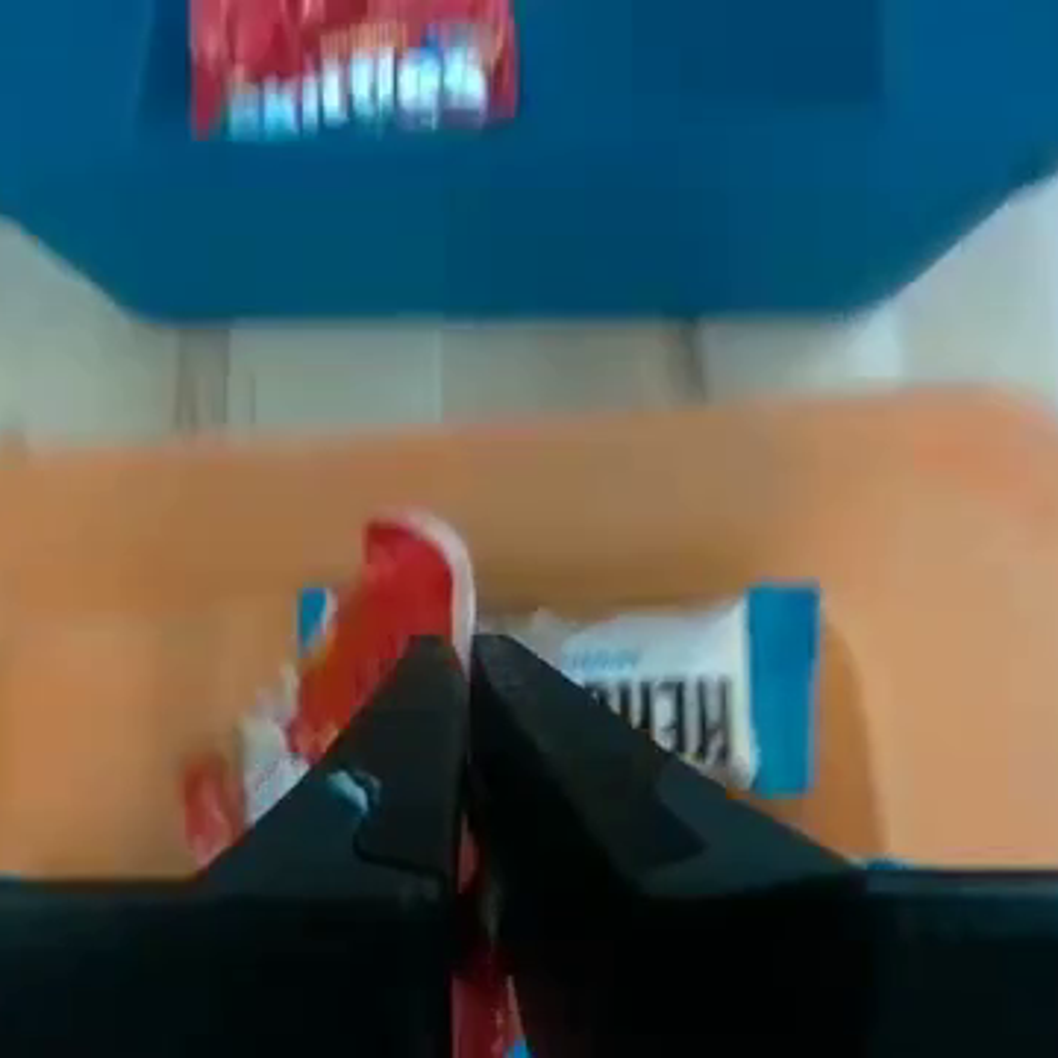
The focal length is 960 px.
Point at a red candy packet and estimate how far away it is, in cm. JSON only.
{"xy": [310, 69], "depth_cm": 20.1}
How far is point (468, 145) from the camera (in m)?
0.130
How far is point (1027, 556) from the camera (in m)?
0.162
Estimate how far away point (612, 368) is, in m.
0.188
